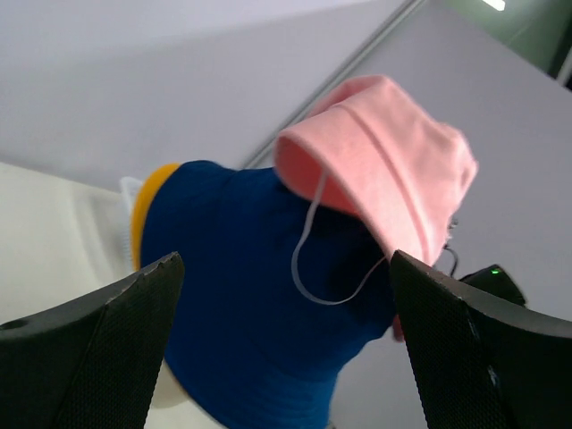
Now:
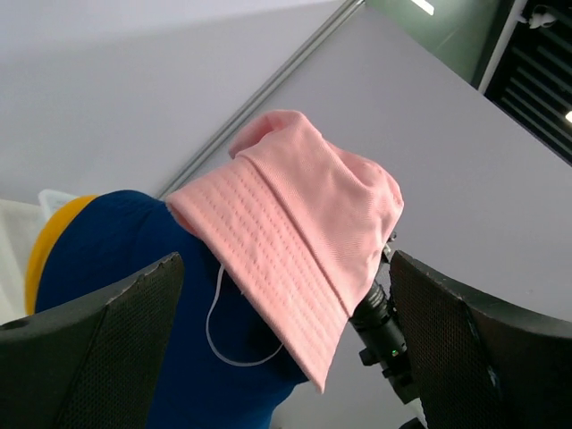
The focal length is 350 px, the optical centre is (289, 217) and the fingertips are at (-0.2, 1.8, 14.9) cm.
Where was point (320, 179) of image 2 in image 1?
[409, 128]
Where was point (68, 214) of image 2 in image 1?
[158, 179]
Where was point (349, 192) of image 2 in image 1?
[435, 140]
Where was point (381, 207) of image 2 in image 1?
[461, 160]
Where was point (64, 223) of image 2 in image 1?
[157, 187]
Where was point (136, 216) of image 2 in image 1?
[220, 178]
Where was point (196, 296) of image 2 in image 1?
[276, 243]
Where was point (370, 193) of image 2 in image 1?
[453, 144]
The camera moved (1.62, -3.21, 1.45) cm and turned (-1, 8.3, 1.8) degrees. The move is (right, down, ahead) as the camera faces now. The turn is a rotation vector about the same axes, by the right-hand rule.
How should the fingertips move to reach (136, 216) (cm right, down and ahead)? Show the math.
Same point in image 1: (220, 178)
Lens distortion: small
Without the rotation = (220, 178) rotated by (1, -8.3, -1.8) degrees = (164, 173)
Disparity in y = 173 - 216 = -43 px
Pixels from centre = 173 - 217 = -44 px
Depth = (focal length × move down - pixels from centre × move ahead) / disparity = (350 × (-3.21) - (-44) × 1.45) / (-43) = (-1123.5 - (-63.8)) / (-43) = -1059.7 / (-43) = 24.6 cm
Right of the camera = (x - centre x) × depth / focal length = (136 - 289) × 24.6 / 350 = -10.8 cm
Down from the camera = (y - centre y) × depth / focal length = (216 - 217) × 24.6 / 350 = -0.1 cm
From the fingertips = (right, down, depth) - fingertips = (-10.8, -0.1, 24.6) - (-0.2, 1.8, 14.9) = (-10.6, -1.9, 9.7) cm
Between the fingers? no
